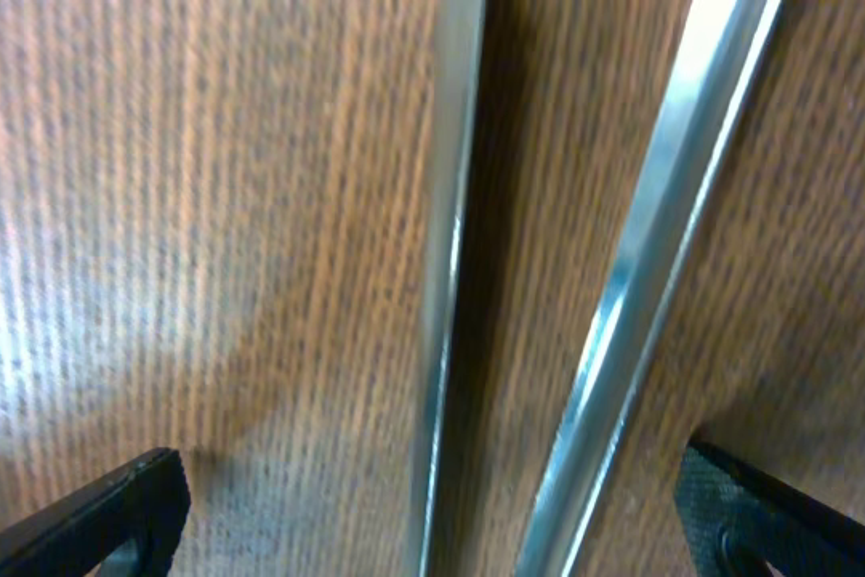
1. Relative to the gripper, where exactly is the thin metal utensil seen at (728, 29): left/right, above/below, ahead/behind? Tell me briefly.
You'd move 4.0 centimetres right, 7.3 centimetres up and 0.7 centimetres forward.
